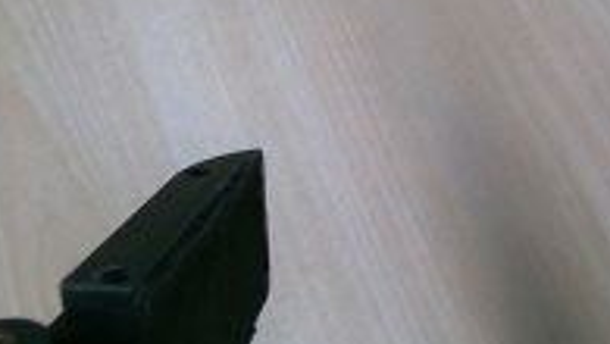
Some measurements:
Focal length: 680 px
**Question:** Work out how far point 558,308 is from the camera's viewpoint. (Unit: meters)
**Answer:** 0.145 metres

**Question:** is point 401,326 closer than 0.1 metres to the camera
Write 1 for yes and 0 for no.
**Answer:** 0

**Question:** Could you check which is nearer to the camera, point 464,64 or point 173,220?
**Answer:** point 173,220

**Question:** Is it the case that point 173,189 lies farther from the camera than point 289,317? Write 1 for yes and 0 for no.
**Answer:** 0

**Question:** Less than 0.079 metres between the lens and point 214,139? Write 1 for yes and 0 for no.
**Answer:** 0

